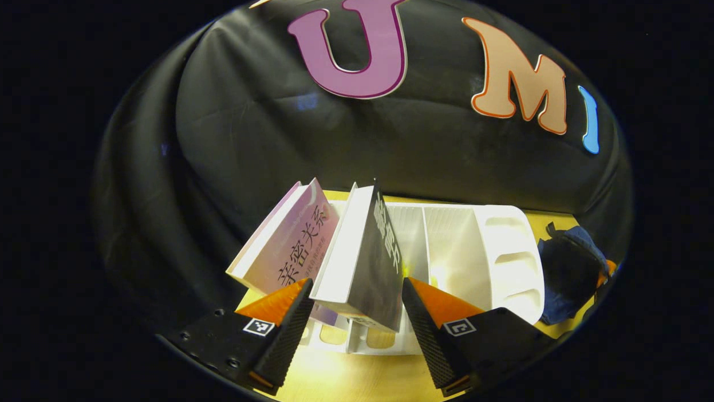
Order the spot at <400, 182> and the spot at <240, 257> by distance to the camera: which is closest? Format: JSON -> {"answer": "spot at <240, 257>"}
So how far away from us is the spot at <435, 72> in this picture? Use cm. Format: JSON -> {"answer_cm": 25.5}
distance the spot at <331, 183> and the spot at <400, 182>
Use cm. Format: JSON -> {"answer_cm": 22.0}
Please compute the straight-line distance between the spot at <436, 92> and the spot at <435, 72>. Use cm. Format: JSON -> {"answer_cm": 5.3}
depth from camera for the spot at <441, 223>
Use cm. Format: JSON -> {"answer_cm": 27.8}
